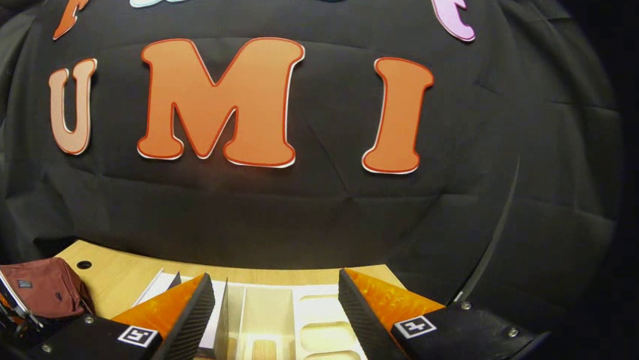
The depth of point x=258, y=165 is 165 mm.
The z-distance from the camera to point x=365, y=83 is 158 mm.
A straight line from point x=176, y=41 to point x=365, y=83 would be 138 mm long.
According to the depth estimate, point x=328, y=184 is 181 mm from the camera.
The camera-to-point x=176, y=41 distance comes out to 128 mm.
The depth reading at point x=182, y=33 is 128 mm.
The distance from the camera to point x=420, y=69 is 162 mm.
